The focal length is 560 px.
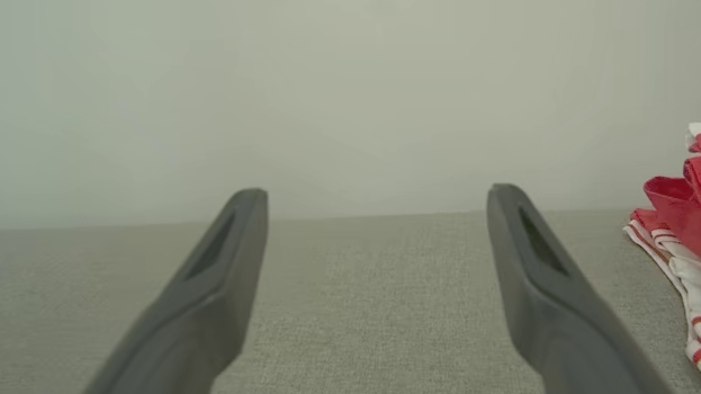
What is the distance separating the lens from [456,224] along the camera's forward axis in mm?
434

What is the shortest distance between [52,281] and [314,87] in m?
0.301

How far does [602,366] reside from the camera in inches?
2.71

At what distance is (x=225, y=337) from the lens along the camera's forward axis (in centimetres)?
8.7

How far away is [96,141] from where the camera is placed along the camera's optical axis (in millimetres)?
651

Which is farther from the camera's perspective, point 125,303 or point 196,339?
point 125,303

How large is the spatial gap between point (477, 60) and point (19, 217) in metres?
0.579

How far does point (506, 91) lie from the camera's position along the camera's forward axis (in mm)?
549

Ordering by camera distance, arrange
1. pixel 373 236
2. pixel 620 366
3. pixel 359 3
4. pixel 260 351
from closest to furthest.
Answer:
pixel 620 366
pixel 260 351
pixel 373 236
pixel 359 3

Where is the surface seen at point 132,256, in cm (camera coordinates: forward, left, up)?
(43.8, 16.5, -4.5)

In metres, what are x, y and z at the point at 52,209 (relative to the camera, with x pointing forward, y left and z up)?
(0.699, 0.358, -0.015)

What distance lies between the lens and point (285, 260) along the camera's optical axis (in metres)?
0.406

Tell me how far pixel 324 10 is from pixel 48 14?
29.3 centimetres

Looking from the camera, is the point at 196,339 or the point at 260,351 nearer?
the point at 196,339

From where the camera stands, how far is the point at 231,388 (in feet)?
0.945

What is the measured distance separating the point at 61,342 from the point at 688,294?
1.187ft

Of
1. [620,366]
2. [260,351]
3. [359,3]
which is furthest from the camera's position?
[359,3]

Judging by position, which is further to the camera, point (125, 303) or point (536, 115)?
point (536, 115)

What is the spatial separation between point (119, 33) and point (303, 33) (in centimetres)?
19.4

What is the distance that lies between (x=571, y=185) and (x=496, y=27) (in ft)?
0.609

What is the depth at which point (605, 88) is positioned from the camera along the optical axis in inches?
20.86

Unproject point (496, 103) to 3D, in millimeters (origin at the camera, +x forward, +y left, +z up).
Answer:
(555, -150, 97)

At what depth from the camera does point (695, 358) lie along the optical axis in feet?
0.812
